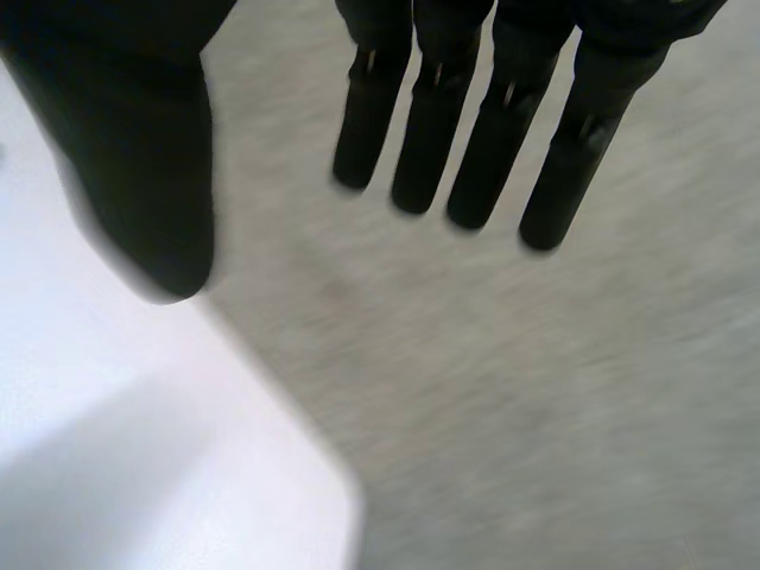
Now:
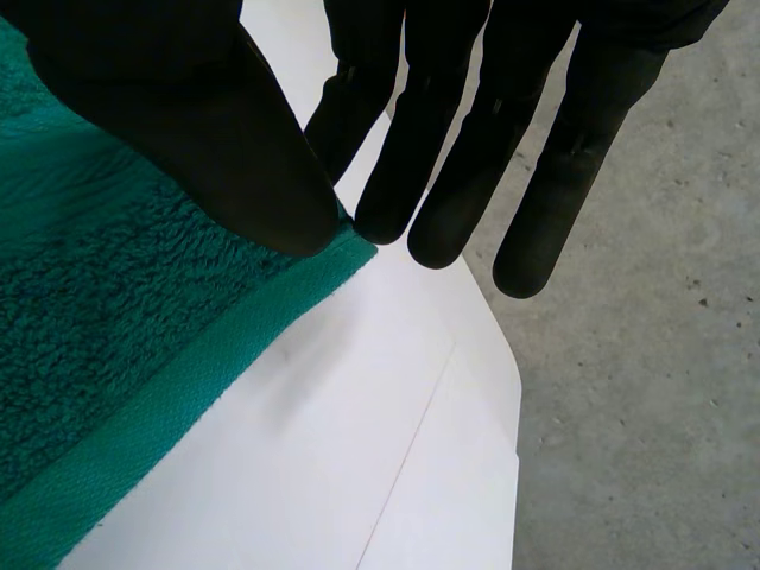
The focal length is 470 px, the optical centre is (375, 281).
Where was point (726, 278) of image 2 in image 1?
[489, 386]
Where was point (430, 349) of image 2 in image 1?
[245, 523]
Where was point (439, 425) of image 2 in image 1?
out of view
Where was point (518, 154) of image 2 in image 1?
[319, 319]
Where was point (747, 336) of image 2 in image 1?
[516, 425]
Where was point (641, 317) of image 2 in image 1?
[442, 426]
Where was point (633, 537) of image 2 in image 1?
out of view
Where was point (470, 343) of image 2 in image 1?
[297, 493]
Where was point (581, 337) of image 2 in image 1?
[403, 451]
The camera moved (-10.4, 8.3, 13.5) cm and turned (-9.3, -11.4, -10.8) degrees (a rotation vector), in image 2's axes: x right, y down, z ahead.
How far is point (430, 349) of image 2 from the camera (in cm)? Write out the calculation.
Match in image 1: (245, 523)
Lens distortion: small
With the camera's turn undone = (245, 523) rotated by (9.3, 11.4, 10.8) degrees = (315, 409)
Shift in x = 315 − 430 = -115 px
Pixels from centre = 315 − 375 = -60 px
Depth = (focal length × move right − pixels from centre × move ahead) / shift = (470 × (-10.4) − (-60) × 13.5) / (-115) = (-4888 − (-810)) / (-115) = -4078 / (-115) = 35.5 cm
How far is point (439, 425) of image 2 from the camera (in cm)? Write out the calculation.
Match in image 1: out of view, so can't triangulate
Depth by eye ≈ 30.8 cm
